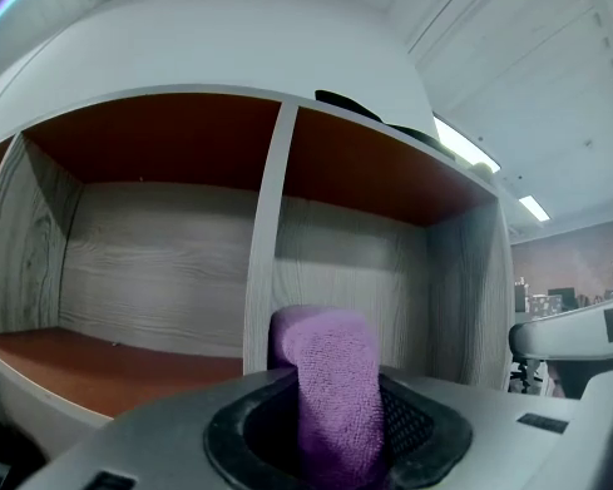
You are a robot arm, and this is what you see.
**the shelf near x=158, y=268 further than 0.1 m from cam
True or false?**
true

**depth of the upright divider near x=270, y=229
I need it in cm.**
9.6 cm

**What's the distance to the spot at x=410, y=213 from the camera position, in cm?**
25.2 cm

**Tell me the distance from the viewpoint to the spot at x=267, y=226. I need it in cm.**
9.6 cm

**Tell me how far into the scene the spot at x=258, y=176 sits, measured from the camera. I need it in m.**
0.212 m

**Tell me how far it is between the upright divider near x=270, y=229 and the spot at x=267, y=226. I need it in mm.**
2 mm

